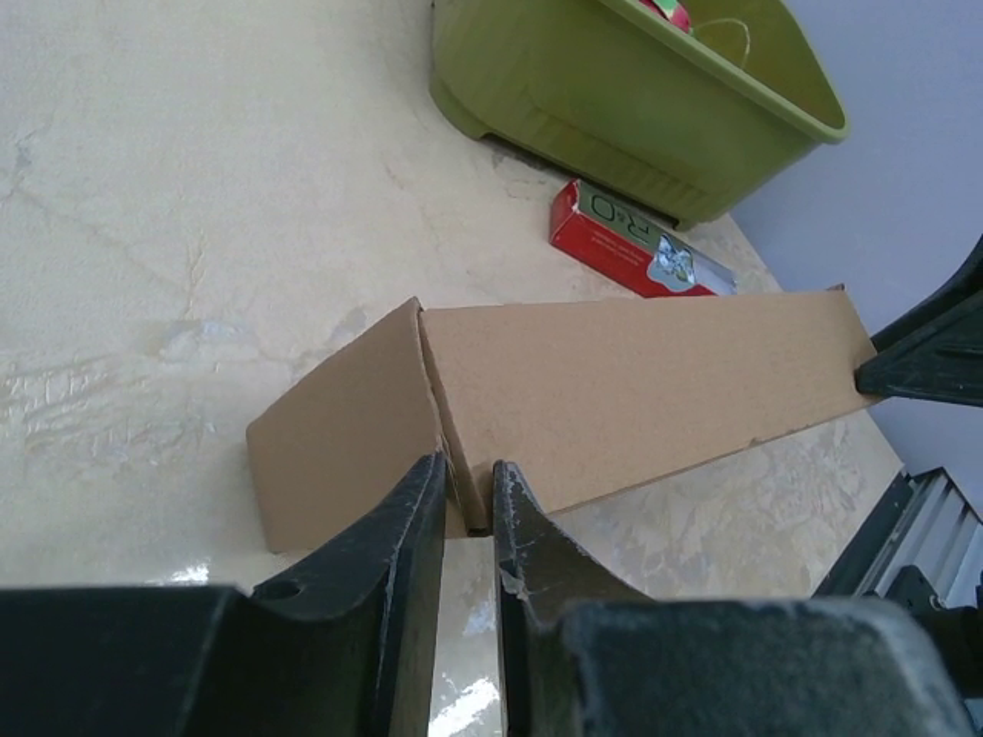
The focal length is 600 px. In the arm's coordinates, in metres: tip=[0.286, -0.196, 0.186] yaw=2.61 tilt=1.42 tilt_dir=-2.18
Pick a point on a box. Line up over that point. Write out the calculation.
Box: at (612, 395)
Where the gripper would land: (468, 472)
Error right in the picture ≈ 0.047 m
Error up in the picture ≈ 0.035 m
Picture right, in the arm's axes = (cos(yaw), sin(yaw)) = (cos(2.61), sin(2.61)) = (-0.862, 0.507)
Picture up, in the arm's axes = (-sin(yaw), cos(yaw)) = (-0.507, -0.862)
Move = error right × picture right + error up × picture up = 0.047 × (-0.862, 0.507) + 0.035 × (-0.507, -0.862) = (-0.058, -0.006) m
Goal = tip + move = (0.286, -0.196) + (-0.058, -0.006) = (0.228, -0.202) m
Length of the move = √((-0.058)² + (-0.006)²) = 0.058 m
Already lined up (within 0.02 m)? 0.058 ≥ 0.02, so no
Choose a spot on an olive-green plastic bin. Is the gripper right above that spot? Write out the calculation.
Olive-green plastic bin: at (667, 115)
Where the gripper would land: (468, 472)
Error right in the picture ≈ 0.205 m
Error up in the picture ≈ 0.382 m
Picture right, in the arm's axes = (cos(yaw), sin(yaw)) = (cos(2.61), sin(2.61)) = (-0.862, 0.507)
Picture up, in the arm's axes = (-sin(yaw), cos(yaw)) = (-0.507, -0.862)
Move = error right × picture right + error up × picture up = 0.205 × (-0.862, 0.507) + 0.382 × (-0.507, -0.862) = (-0.370, -0.225) m
Goal = tip + move = (0.286, -0.196) + (-0.370, -0.225) = (-0.084, -0.421) m
Length of the move = √((-0.370)² + (-0.225)²) = 0.433 m
Lined up (within 0.02 m)? 0.433 ≥ 0.02, so no
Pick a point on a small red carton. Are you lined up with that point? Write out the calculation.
Small red carton: at (595, 226)
Where the gripper would land: (468, 472)
Error right in the picture ≈ 0.177 m
Error up in the picture ≈ 0.306 m
Picture right, in the arm's axes = (cos(yaw), sin(yaw)) = (cos(2.61), sin(2.61)) = (-0.862, 0.507)
Picture up, in the arm's axes = (-sin(yaw), cos(yaw)) = (-0.507, -0.862)
Move = error right × picture right + error up × picture up = 0.177 × (-0.862, 0.507) + 0.306 × (-0.507, -0.862) = (-0.308, -0.174) m
Goal = tip + move = (0.286, -0.196) + (-0.308, -0.174) = (-0.022, -0.370) m
Length of the move = √((-0.308)² + (-0.174)²) = 0.354 m
Lined up (within 0.02 m)? 0.354 ≥ 0.02, so no
